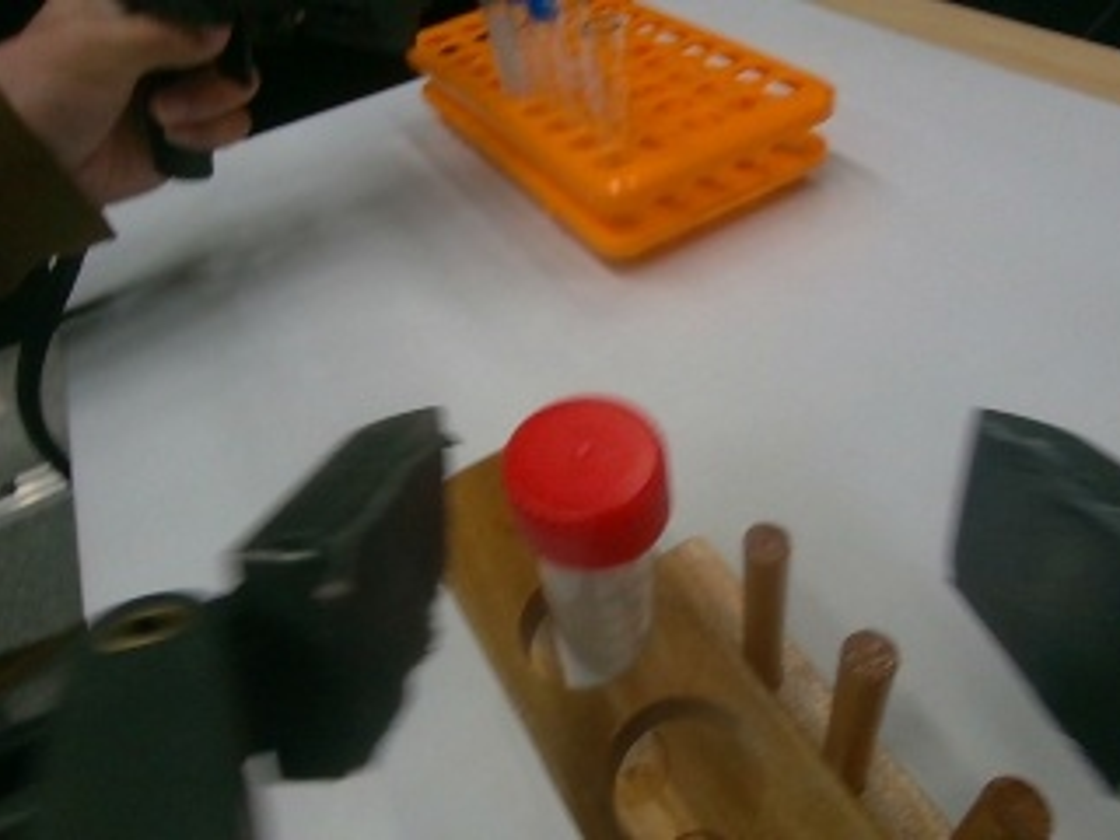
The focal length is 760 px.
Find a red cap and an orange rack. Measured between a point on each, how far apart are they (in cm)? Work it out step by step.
Red cap: at (582, 453), depth ≈ 9.3 cm
Orange rack: at (715, 145), depth ≈ 31.3 cm
Difference in the image plane ≈ 12.6 cm
Depth difference = 31.3 - 9.3 = 22.0 cm
Distance = √(difference in the image plane² + depth difference²) = √(12.6² + 22.0²) = 25.4 cm
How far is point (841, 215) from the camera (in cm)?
34.5
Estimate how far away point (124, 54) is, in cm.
28.9
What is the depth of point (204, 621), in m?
0.063
